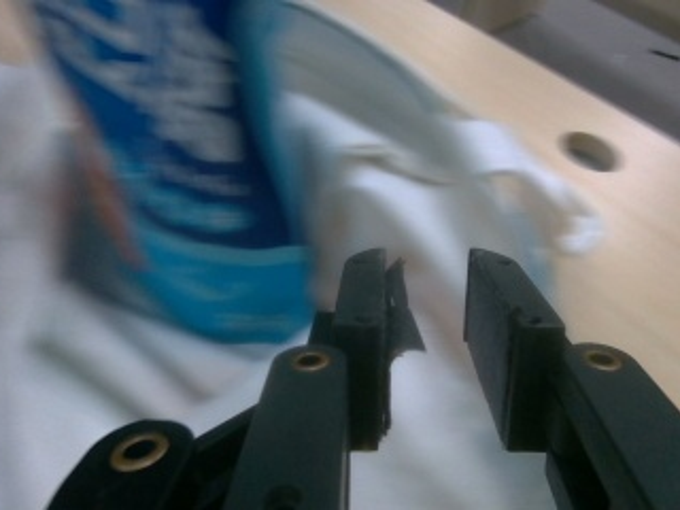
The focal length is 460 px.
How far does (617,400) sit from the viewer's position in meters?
0.057

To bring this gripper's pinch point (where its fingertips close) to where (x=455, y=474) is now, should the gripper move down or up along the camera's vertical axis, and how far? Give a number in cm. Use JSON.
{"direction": "down", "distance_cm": 9.2}

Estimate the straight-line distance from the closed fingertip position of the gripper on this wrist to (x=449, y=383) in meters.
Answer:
0.132

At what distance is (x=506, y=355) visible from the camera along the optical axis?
7.4cm

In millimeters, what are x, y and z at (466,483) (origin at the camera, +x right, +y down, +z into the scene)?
(57, 102, 201)

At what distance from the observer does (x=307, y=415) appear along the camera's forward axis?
0.059 m

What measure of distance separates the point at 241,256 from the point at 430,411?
0.113 meters

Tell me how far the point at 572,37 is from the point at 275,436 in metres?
2.320

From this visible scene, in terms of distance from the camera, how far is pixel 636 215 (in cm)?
30.8

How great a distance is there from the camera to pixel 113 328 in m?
0.236

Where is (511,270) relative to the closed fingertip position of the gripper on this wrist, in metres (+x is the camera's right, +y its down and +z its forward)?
(0.014, -0.003, -0.022)

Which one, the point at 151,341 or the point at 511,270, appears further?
the point at 151,341

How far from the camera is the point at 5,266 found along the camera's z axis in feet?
0.829

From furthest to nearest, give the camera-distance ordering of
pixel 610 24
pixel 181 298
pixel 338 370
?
1. pixel 610 24
2. pixel 181 298
3. pixel 338 370

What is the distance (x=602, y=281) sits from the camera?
27.2cm

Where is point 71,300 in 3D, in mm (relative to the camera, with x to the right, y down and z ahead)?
(-133, 23, 243)

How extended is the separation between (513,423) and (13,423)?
0.716ft

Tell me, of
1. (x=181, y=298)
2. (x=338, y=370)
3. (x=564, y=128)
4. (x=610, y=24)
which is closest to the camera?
(x=338, y=370)

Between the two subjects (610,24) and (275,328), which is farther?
(610,24)

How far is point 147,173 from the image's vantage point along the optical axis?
0.578 ft

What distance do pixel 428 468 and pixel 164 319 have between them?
0.477 feet

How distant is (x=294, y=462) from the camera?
2.04 inches

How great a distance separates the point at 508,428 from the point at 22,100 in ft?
1.211

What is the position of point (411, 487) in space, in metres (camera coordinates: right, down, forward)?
(0.031, 0.102, 0.199)

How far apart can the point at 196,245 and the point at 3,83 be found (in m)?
0.248

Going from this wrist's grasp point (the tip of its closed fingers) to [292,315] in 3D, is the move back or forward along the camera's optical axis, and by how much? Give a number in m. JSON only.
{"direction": "forward", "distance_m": 0.113}
